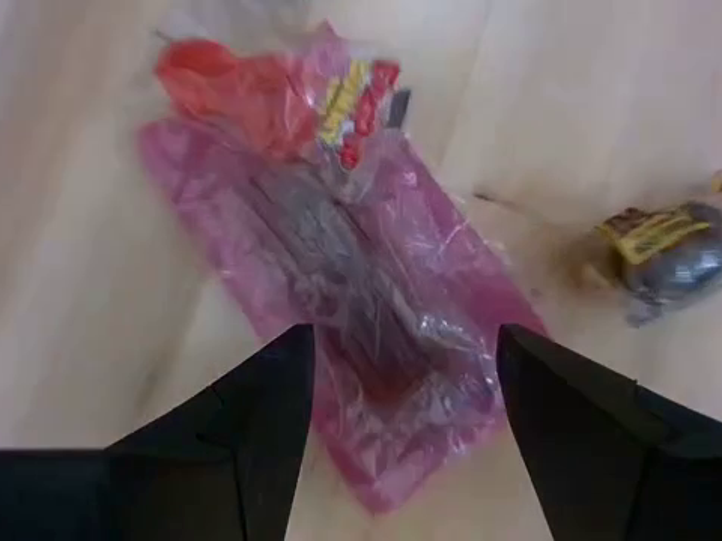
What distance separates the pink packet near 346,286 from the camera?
12.1 cm.
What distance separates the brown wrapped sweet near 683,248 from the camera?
10.7 cm.
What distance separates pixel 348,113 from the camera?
12.1 cm.
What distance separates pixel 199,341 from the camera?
12.2 cm.
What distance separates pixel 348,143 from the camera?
12.1 cm.
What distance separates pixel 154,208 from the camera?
12.6 cm.
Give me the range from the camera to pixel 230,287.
12.2 cm.
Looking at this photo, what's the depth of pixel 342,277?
12.1 cm.
